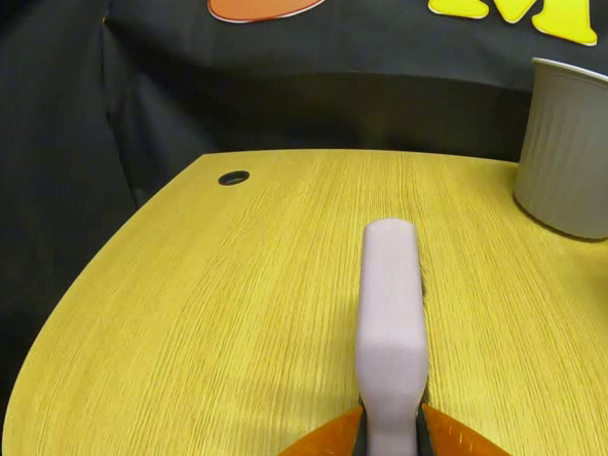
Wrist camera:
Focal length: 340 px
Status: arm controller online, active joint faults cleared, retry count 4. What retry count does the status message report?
The status message reports a retry count of 4.
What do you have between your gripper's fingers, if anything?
a smooth, pale, rounded-ended long object
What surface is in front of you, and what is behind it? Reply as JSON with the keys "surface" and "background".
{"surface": "light yellowish wood-grain tabletop", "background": "black cloth or sheet with colourful cutouts"}
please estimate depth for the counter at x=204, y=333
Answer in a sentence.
In camera coordinates, the counter at x=204, y=333 has a depth of 26.9cm.
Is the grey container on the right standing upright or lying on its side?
The grey container is standing upright.
